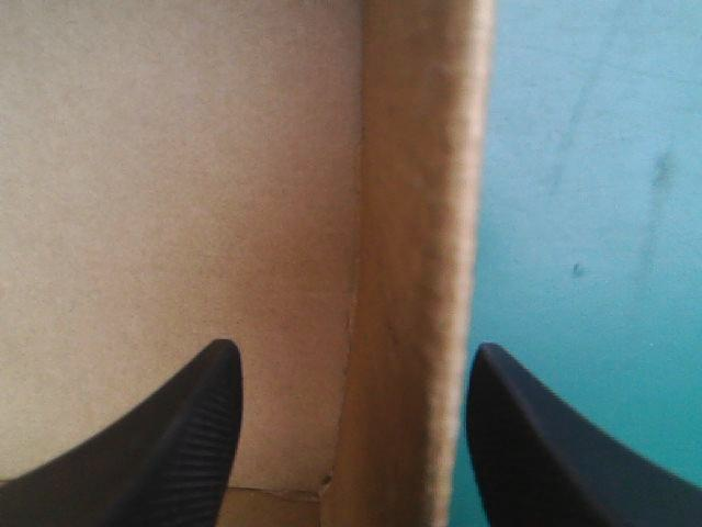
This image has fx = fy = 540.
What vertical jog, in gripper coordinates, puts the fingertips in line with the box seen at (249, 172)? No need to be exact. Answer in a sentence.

In the gripper frame, the vertical correction needed to align with the box seen at (249, 172) is 4 cm up.

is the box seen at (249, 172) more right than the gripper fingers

no

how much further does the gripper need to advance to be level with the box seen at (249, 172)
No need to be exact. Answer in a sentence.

Measured along the approach axis, the fingertips are short of the box seen at (249, 172) by 5 cm.

